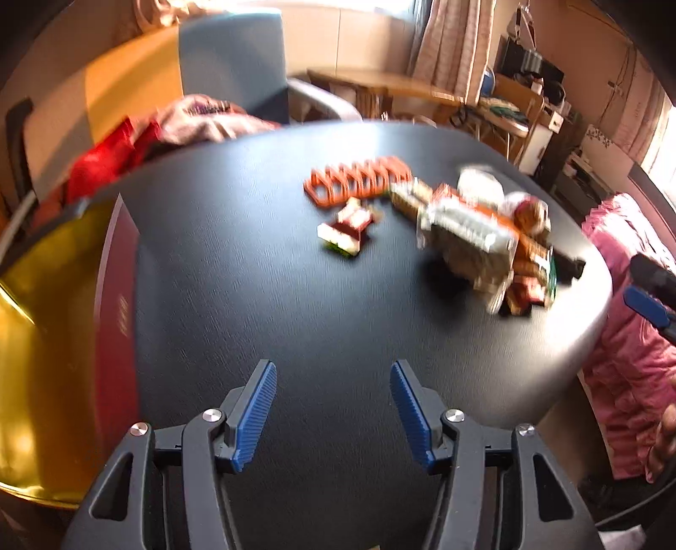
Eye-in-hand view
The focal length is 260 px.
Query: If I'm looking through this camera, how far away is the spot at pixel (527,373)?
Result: about 17 cm
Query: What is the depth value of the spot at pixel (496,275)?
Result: about 18 cm
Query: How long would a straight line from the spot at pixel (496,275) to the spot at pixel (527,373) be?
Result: about 9 cm
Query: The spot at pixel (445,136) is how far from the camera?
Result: about 46 cm
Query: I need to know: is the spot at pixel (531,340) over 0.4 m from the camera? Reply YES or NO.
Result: NO
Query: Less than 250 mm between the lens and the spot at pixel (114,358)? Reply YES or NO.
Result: YES
